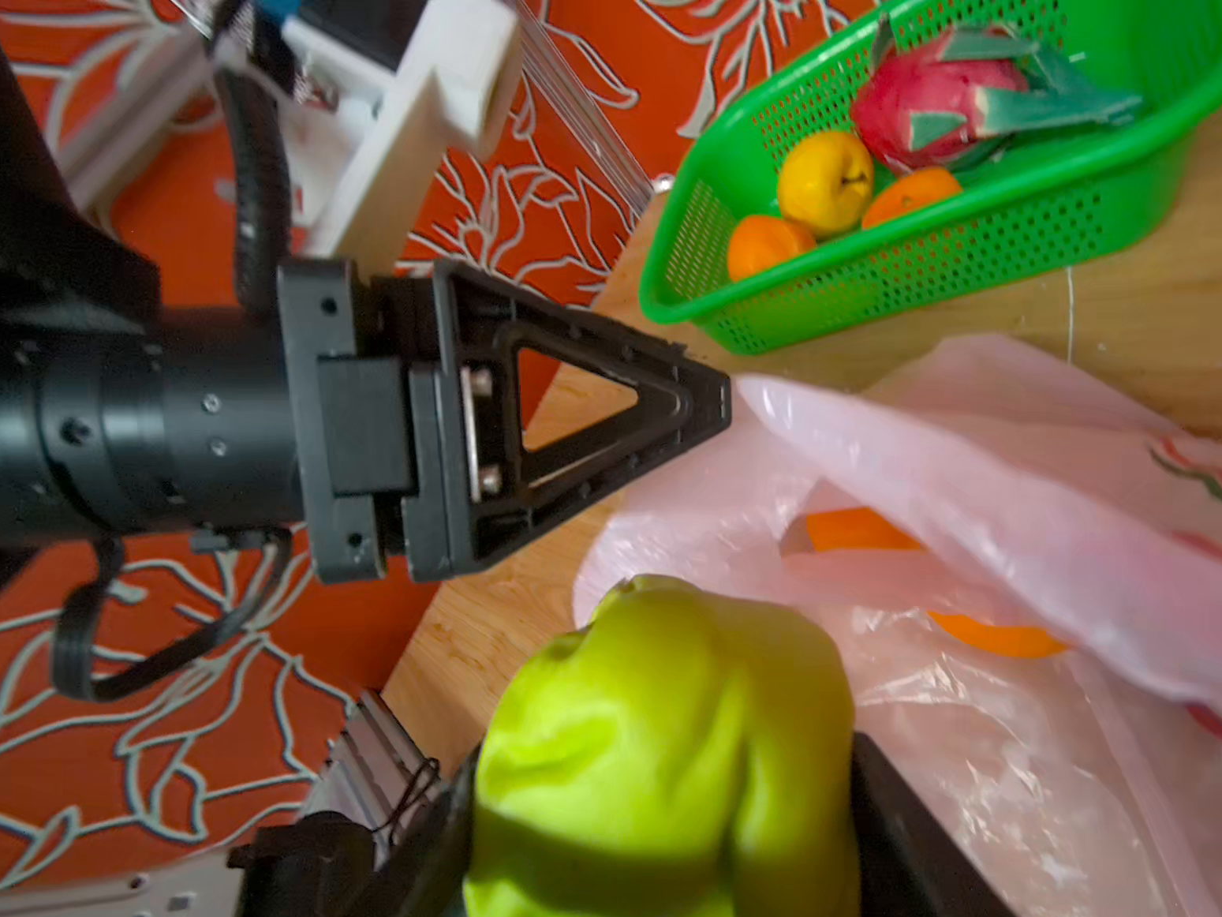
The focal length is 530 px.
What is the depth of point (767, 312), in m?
0.400
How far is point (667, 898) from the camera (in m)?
0.071
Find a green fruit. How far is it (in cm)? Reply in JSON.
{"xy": [666, 762], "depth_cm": 7.2}
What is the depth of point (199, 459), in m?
0.128
